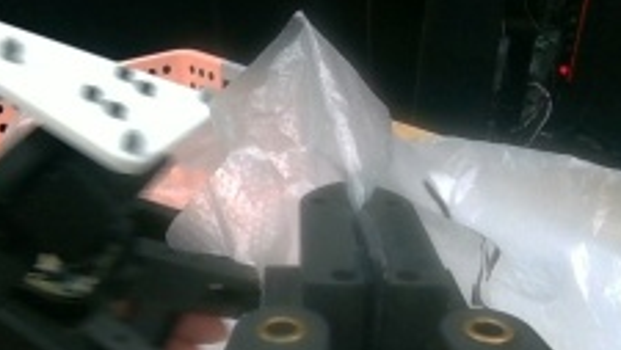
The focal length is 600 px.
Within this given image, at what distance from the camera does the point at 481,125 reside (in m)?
1.76

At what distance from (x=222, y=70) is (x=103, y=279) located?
370 millimetres

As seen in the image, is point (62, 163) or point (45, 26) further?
point (45, 26)

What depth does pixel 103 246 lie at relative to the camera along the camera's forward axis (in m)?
0.18

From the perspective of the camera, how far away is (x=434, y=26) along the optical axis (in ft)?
5.07

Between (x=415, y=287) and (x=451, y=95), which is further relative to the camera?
(x=451, y=95)

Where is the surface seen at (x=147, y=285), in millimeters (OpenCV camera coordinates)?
(-55, 37, 199)

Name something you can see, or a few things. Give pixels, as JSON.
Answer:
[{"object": "peak", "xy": [313, 64]}]

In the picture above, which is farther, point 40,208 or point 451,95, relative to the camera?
point 451,95

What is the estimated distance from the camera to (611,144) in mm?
1882

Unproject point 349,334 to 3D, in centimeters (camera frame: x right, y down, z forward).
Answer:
(0.5, 2.2, 8.2)

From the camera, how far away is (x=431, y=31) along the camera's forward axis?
1.55 m

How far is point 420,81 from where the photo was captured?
1.59 m

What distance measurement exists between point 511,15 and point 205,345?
1.85m

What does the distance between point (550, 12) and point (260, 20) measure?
95.8 cm

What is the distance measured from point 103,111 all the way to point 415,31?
1.46 meters

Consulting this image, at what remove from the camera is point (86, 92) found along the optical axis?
16.3cm

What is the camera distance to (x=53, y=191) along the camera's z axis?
6.44 inches
